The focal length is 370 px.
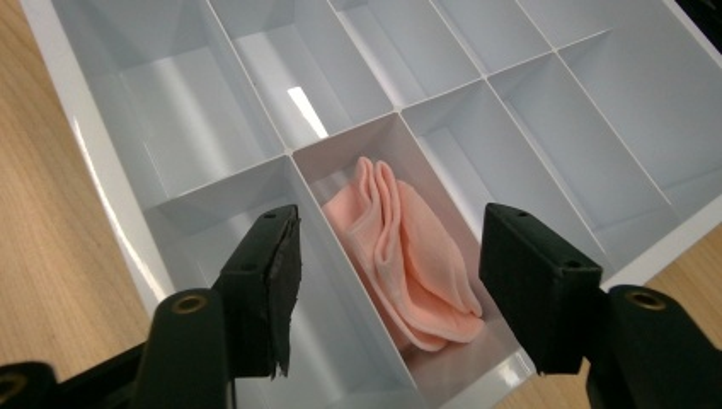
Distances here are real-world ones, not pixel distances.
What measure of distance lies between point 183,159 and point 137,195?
8.8 centimetres

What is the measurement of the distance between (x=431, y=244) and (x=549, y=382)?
12.2cm

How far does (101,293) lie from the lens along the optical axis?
0.177 meters

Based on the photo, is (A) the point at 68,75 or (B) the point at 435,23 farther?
(B) the point at 435,23

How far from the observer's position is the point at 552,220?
20.3cm

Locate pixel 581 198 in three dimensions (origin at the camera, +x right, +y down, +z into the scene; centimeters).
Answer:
(14.8, -0.4, 24.6)

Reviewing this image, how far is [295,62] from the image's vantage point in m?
0.241

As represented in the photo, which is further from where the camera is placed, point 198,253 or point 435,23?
point 435,23

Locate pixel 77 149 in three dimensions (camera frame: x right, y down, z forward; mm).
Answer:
(-152, -29, 197)

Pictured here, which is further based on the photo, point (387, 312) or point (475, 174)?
point (475, 174)

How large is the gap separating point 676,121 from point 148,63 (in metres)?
0.327

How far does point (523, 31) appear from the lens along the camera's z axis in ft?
0.781

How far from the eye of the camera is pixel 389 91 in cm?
24.9

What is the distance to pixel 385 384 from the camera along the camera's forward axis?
16.8 cm

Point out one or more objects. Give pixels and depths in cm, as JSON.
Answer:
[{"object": "soft pink folded cloth", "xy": [409, 259], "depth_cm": 16.8}]

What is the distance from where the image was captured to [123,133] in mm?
152

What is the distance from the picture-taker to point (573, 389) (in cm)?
21.0

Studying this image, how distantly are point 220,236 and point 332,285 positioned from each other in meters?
0.065
